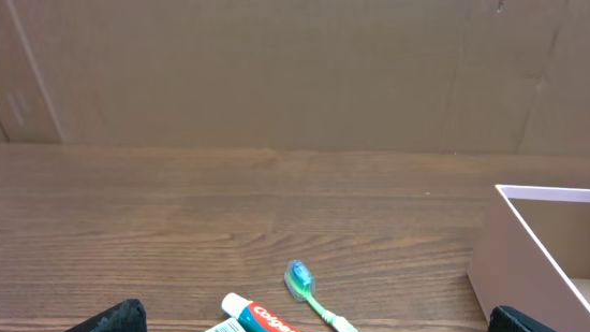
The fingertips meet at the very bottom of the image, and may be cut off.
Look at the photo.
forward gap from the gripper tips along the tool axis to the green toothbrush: 180 mm
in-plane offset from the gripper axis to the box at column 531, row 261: Right by 151 mm, then down by 78 mm
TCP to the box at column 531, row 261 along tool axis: 129 mm
